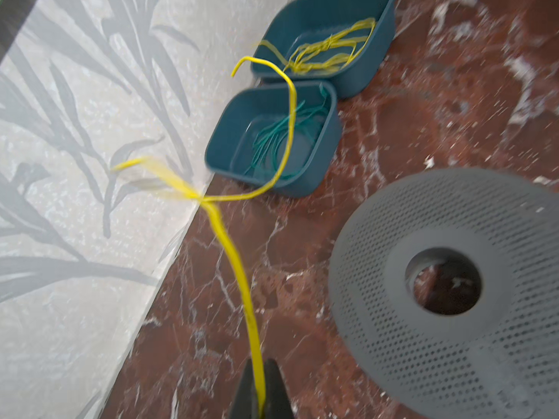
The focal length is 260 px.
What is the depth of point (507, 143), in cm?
28.3
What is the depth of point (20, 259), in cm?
41.6
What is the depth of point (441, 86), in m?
0.346
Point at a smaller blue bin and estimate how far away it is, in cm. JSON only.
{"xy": [260, 105], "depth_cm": 50.5}
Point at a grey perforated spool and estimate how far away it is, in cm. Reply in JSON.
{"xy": [507, 367], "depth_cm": 18.3}
